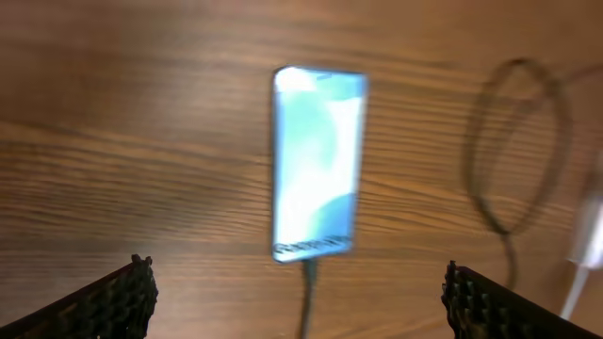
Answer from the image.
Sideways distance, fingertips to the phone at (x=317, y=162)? Right 1.2 cm.
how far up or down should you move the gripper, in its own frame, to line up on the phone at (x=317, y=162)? Down 3.2 cm.
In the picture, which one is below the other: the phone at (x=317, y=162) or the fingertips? The fingertips.
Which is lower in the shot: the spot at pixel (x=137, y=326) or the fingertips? The spot at pixel (x=137, y=326).
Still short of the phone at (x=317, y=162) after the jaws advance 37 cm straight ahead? Nope.
